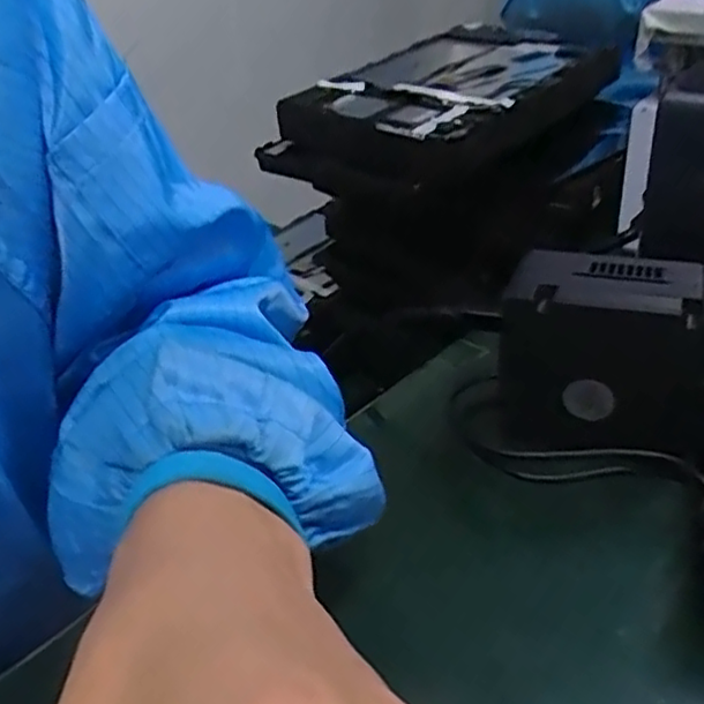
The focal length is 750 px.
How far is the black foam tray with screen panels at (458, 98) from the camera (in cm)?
55.3
